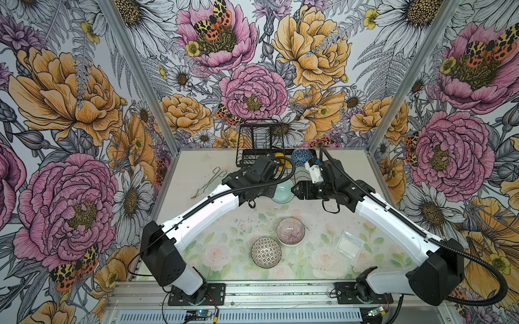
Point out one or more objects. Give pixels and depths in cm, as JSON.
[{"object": "clear plastic container", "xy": [349, 246], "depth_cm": 87.4}, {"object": "pink striped bowl", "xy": [291, 231], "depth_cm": 87.7}]
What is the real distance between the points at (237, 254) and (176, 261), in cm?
44.9
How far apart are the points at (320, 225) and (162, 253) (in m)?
0.701
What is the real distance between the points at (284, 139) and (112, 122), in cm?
83.0
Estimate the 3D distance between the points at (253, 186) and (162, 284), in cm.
29.9
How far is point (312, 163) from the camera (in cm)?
72.6
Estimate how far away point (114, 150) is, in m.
0.769
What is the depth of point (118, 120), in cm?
78.9
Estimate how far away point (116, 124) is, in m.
0.784
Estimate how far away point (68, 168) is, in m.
0.592
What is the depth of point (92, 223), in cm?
67.0
